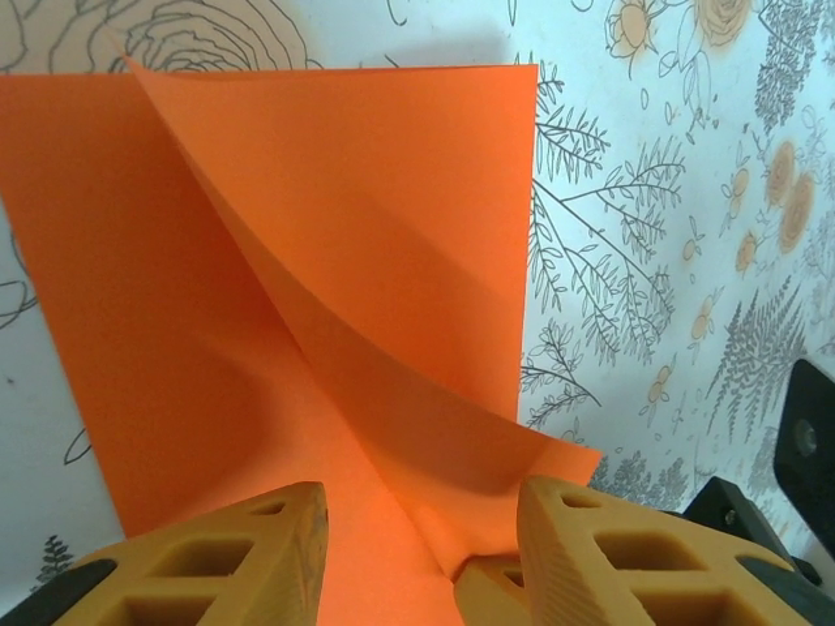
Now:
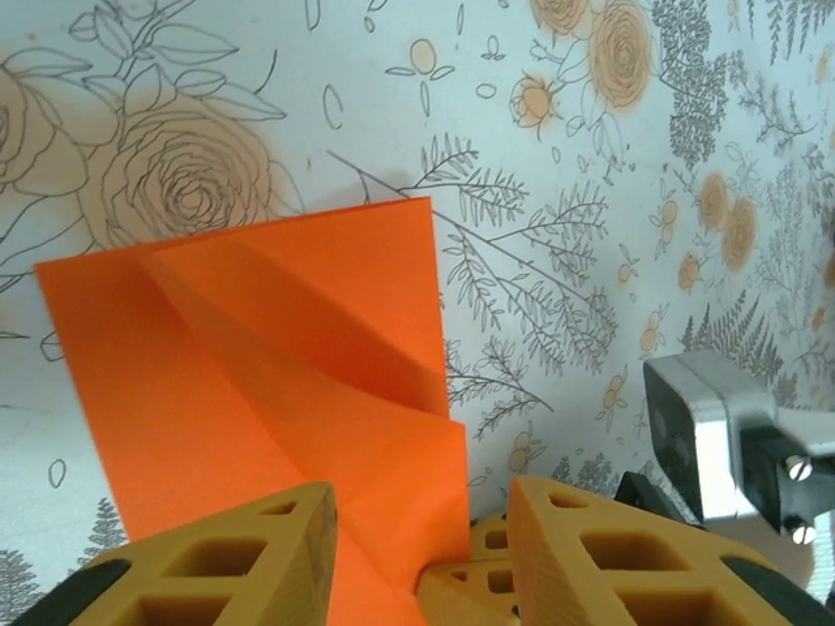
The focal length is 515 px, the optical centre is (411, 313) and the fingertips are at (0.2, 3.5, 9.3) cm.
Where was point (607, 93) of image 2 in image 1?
[705, 26]
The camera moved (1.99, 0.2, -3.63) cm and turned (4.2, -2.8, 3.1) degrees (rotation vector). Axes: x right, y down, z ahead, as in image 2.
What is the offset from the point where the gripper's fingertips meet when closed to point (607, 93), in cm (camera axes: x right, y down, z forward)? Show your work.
In image 1: (705, 26)
Lens distortion: small
Corrected for the turn = (705, 26) rotated by (-4.2, 2.8, -3.1) degrees = (712, 51)
Disparity in x = 712 - 607 = 105 px
Pixels from centre = 712 - 411 = 301 px
Depth = (focal length * move right - pixels from centre * move ahead) / disparity = (515 * 1.99 - 301 * (-3.63)) / 105 = (1024.85 - (-1092.63)) / 105 = 2117.48 / 105 = 20.2 cm
Right of the camera = (x - centre x) * depth / focal length = (607 - 411) * 20.2 / 515 = 7.7 cm
Down from the camera = (y - centre y) * depth / focal length = (93 - 313) * 20.2 / 515 = -8.6 cm
From the fingertips = (right, down, depth) - fingertips = (7.7, -8.6, 20.2) - (0.2, 3.5, 9.3) = (7.5, -12.1, 10.9) cm
Between the fingers? no
